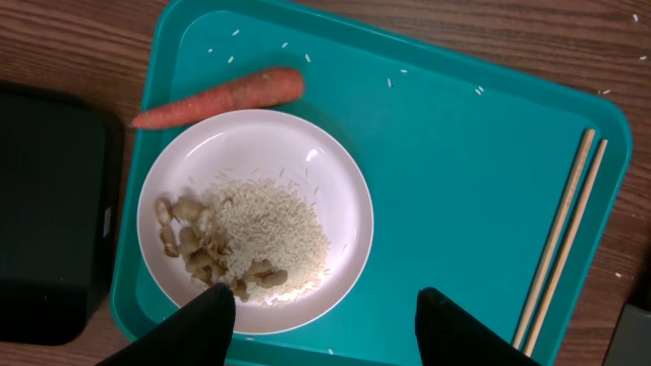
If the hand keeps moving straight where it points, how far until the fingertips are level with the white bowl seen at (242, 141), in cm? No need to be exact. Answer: 18cm forward.
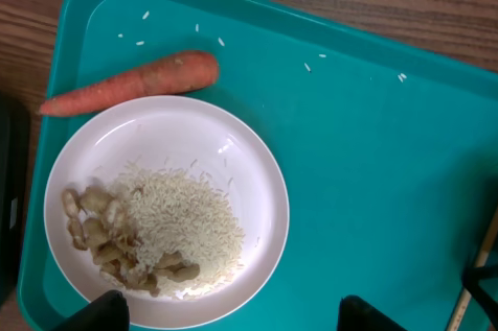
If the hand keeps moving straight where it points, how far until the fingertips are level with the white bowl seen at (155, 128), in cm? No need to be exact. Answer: 18cm forward.
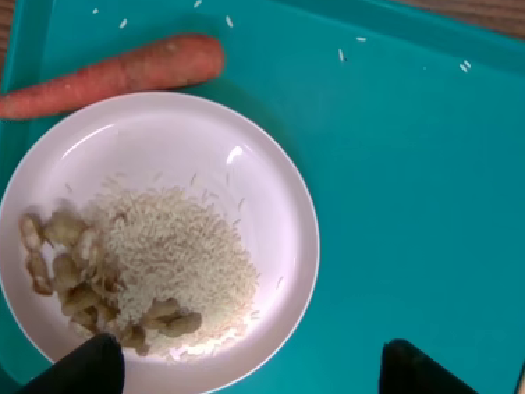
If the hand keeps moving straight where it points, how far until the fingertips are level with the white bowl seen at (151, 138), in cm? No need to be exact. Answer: 18cm forward.
